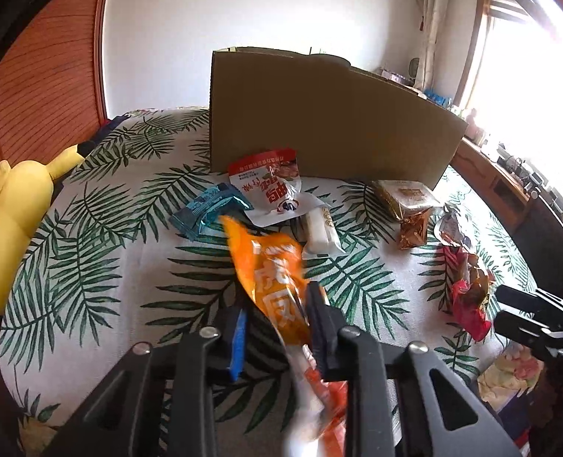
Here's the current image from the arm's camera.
(1) Compute the depth difference, the spot at pixel (200, 298) minus the spot at pixel (279, 282). Give it in mm. A rough figure will do. Format: JSON
Solution: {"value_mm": 23}
(2) Identify whichever of the crinkly orange foil packet at pixel (272, 276) and the spot at pixel (170, 359) lies farther from the camera. Format: JSON
Solution: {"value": "crinkly orange foil packet at pixel (272, 276)"}
(3) Is the spot at pixel (100, 293) less than 300 millimetres from the camera? Format: JSON
Solution: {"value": true}
(4) Which is farther from the spot the photo was taken from, the spot at pixel (352, 231) or the spot at pixel (227, 173)? Format: JSON
Solution: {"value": "spot at pixel (227, 173)"}
(5) In three-dimensional space, how far apart are the crinkly orange foil packet at pixel (272, 276) and the spot at pixel (352, 231) in mm? A rough figure will do. Format: JSON
Solution: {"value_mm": 108}
